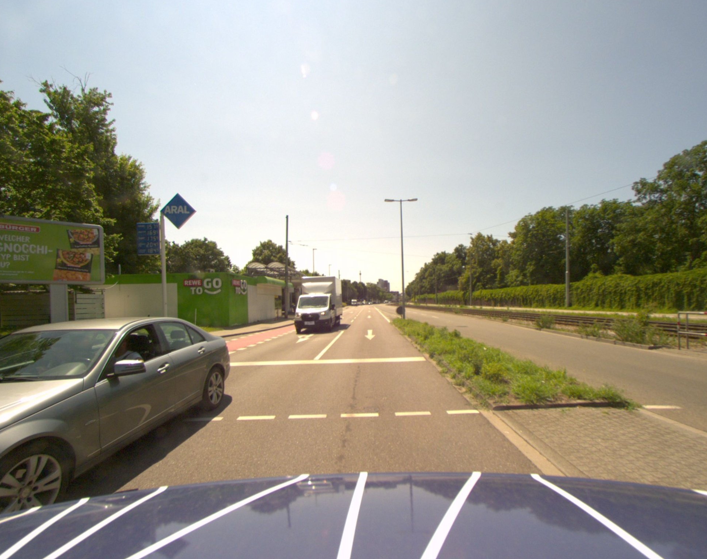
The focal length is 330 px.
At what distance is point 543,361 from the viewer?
27.0 feet

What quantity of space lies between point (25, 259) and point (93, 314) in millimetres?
7072

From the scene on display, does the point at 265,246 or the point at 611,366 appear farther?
the point at 265,246

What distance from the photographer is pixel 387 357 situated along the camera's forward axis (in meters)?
9.52

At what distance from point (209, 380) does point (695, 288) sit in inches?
1169

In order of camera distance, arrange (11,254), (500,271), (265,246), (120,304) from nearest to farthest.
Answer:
(11,254) < (120,304) < (500,271) < (265,246)

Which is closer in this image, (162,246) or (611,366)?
(611,366)

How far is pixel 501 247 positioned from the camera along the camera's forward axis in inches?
2524

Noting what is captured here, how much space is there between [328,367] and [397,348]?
3478mm

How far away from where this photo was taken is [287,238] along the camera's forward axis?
35.9m

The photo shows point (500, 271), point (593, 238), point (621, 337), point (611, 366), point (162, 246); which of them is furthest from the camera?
point (500, 271)

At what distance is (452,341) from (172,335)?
8.44m

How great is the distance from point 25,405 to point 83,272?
1680cm

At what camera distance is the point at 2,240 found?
14630 millimetres

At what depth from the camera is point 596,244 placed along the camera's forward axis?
4140cm

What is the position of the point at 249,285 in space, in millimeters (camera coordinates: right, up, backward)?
(-8213, -579, -27028)

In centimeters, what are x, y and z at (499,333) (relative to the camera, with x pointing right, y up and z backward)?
(677, -252, -1496)

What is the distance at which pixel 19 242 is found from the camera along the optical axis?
49.0ft

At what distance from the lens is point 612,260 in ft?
132

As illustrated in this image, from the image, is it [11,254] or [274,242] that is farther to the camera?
[274,242]

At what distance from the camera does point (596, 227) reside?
41.7 m

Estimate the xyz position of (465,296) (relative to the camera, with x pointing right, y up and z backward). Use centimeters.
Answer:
(2416, -364, -7036)

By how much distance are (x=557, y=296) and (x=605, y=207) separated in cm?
1388
